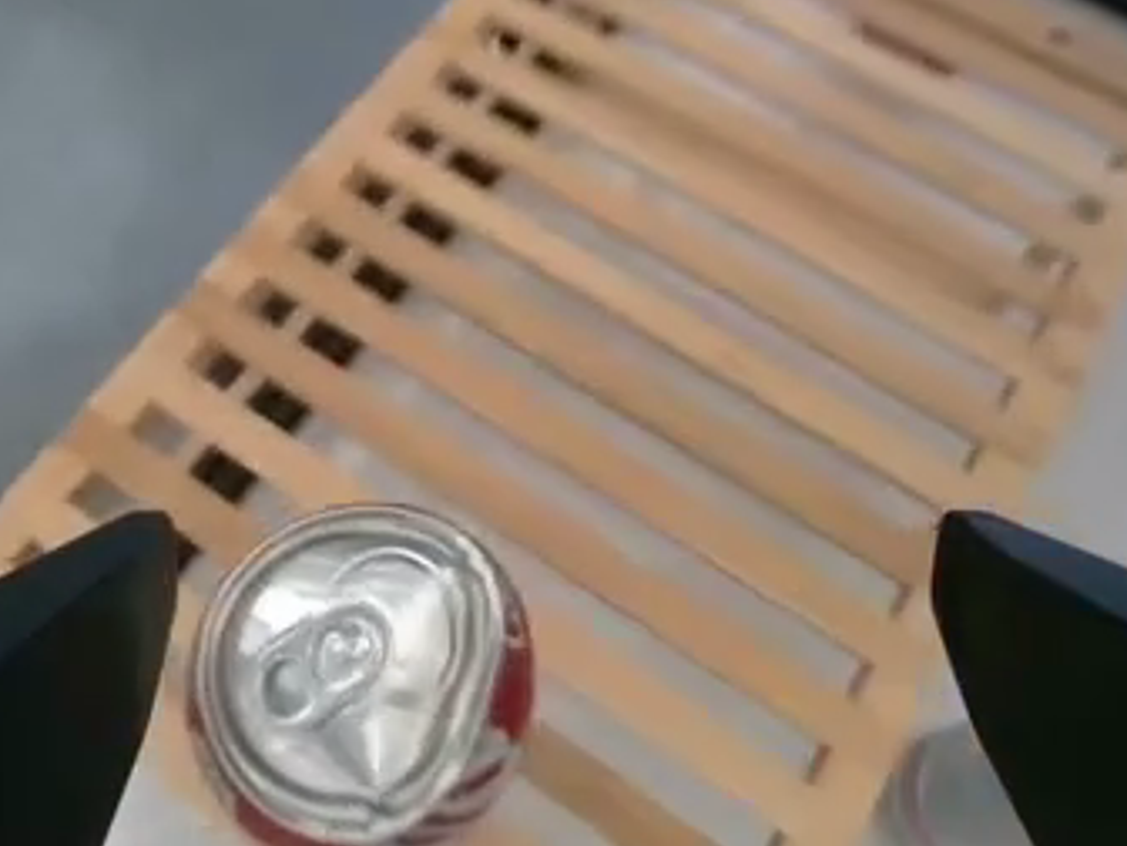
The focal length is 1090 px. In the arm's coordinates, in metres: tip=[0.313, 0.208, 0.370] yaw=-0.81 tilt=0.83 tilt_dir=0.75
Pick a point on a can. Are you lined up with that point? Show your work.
Can: at (360, 663)
Where the gripper would land if it went straight down: (503, 702)
Offset right in the picture ≈ -0.023 m
Offset up in the picture ≈ 0.004 m
Picture right, in the arm's axes = (cos(yaw), sin(yaw)) = (cos(-0.81), sin(-0.81)) = (0.689, -0.724)
Picture up, in the arm's axes = (-sin(yaw), cos(yaw)) = (0.724, 0.689)
Move = offset right × picture right + offset up × picture up = -0.023 × (0.689, -0.724) + 0.004 × (0.724, 0.689) = (-0.013, 0.019) m
New position = tip + move = (0.313, 0.208) + (-0.013, 0.019) = (0.300, 0.227) m
Length of the move = √((-0.013)² + 0.019²) = 0.023 m
Lined up (within 0.02 m)? 0.023 ≥ 0.02, so no
